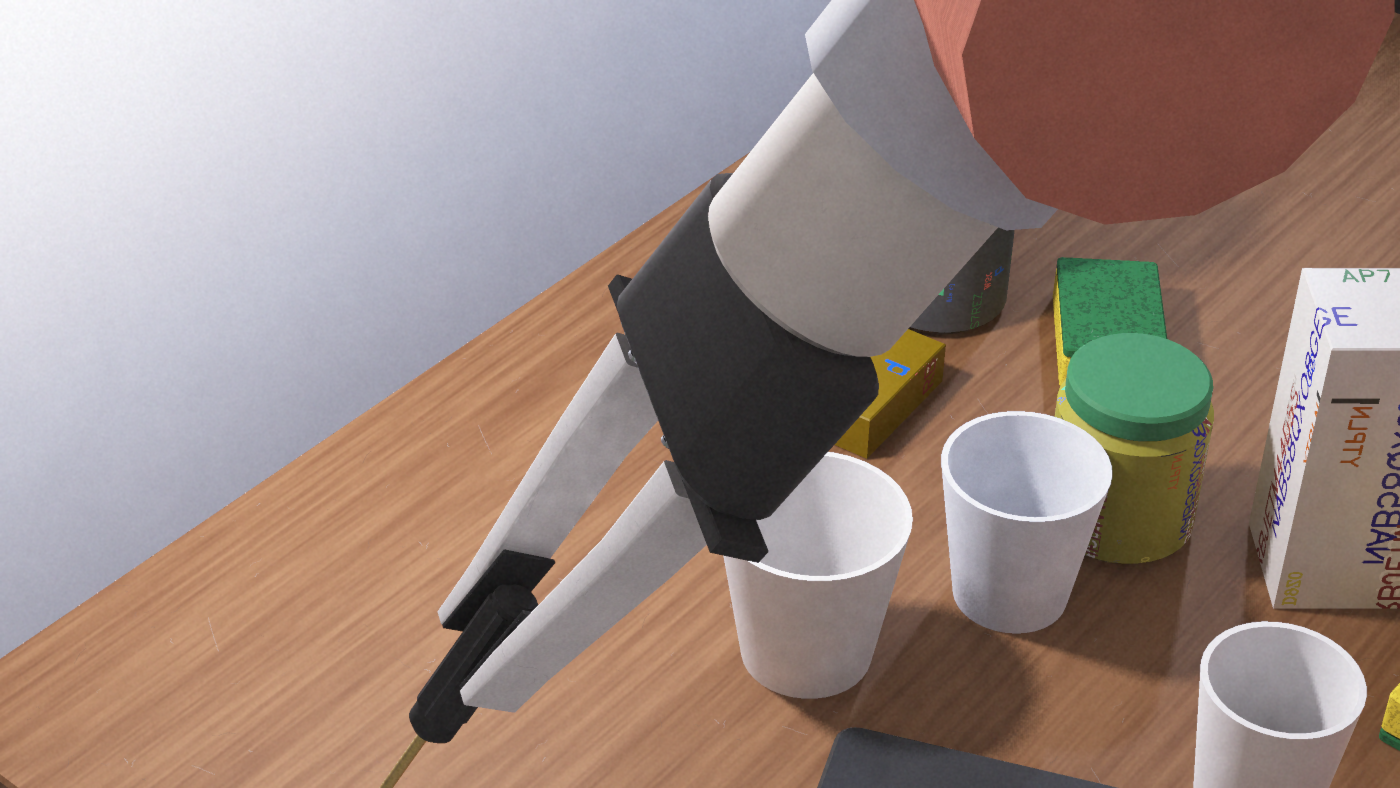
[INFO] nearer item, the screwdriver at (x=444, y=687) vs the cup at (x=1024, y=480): The screwdriver
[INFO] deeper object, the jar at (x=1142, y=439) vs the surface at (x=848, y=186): The jar at (x=1142, y=439)
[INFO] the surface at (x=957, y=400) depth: 1.302m
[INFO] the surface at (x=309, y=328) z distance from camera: 1.448m
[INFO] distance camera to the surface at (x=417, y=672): 1.136m
